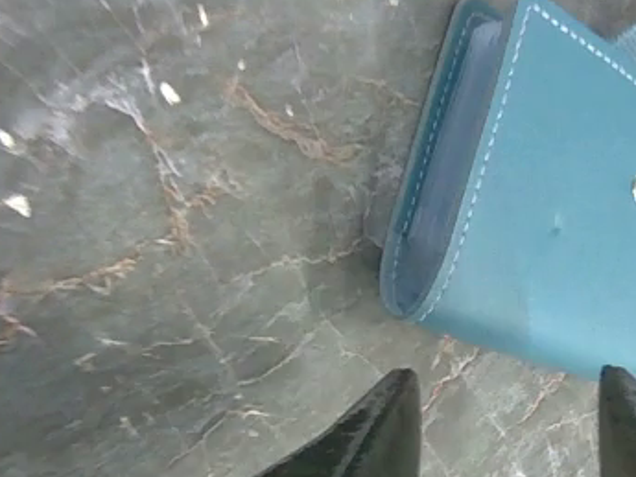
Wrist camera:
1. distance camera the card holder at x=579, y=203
Roughly 0.173 meters from the viewpoint.
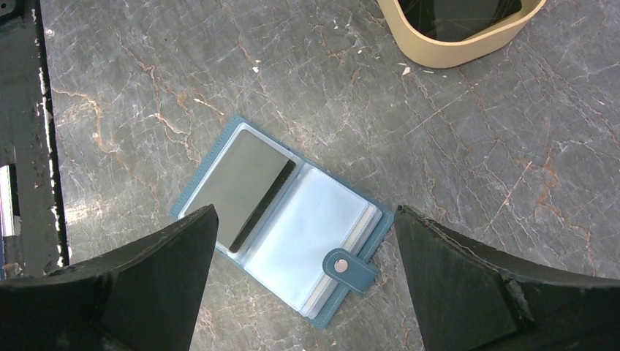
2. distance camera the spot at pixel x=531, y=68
Roughly 0.242 meters from the viewpoint.
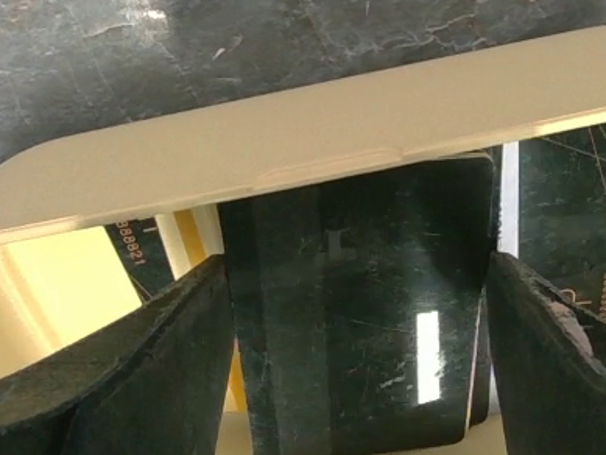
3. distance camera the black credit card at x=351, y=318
Roughly 0.150 meters from the viewpoint.
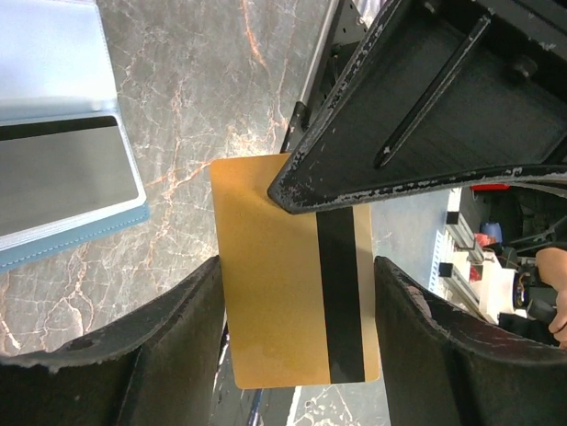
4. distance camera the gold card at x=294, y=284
Roughly 0.139 meters from the viewpoint.
